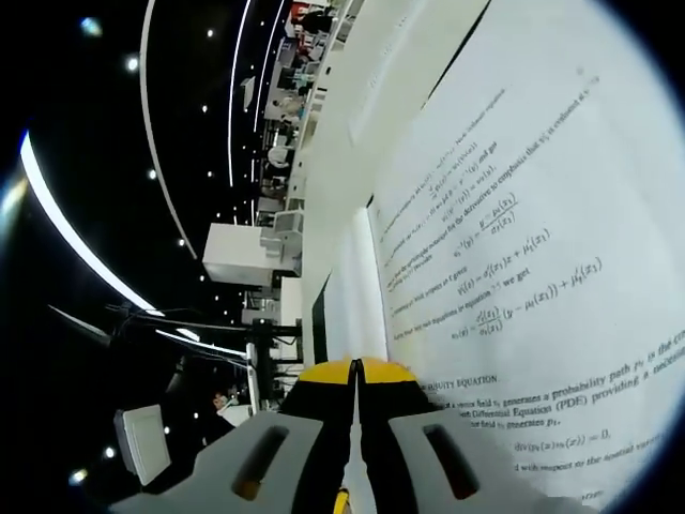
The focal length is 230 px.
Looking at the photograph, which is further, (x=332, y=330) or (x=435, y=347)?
(x=332, y=330)

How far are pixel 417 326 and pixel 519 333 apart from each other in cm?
4.7

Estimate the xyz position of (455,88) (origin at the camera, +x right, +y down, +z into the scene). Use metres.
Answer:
(0.044, -0.074, 0.067)

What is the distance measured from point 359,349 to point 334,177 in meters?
0.259

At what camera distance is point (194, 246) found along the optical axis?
364.5 centimetres

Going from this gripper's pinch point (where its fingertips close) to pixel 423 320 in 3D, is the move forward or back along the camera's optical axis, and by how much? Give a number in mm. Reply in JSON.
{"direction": "back", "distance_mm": 41}

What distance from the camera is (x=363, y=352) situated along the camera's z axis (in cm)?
13.7

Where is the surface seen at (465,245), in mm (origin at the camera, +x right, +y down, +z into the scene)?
(37, -5, 67)

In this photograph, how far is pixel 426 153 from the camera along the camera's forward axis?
0.087 m

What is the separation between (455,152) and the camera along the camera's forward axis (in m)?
0.070

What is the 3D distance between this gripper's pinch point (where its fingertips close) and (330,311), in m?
0.140

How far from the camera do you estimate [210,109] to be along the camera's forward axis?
2886mm

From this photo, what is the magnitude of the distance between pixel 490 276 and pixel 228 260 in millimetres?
4552

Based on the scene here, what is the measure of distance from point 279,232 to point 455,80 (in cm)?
352.6

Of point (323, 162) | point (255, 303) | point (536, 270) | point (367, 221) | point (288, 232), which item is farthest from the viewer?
point (255, 303)

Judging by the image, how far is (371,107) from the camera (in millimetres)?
191

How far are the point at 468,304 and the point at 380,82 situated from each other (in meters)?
0.221

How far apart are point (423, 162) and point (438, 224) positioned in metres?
0.032

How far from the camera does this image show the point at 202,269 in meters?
4.011

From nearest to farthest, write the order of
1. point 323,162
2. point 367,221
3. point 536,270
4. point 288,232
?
point 536,270, point 367,221, point 323,162, point 288,232

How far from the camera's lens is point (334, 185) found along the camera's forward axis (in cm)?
31.7

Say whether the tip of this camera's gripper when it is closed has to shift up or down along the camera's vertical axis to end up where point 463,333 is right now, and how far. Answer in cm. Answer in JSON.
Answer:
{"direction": "up", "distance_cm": 3.9}

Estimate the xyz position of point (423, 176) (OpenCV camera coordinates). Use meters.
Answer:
(0.031, -0.037, 0.090)

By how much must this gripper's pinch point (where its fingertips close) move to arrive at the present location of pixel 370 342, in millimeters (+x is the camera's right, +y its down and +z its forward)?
(7, -15, 1)

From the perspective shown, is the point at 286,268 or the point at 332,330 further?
the point at 286,268

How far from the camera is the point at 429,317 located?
80 millimetres
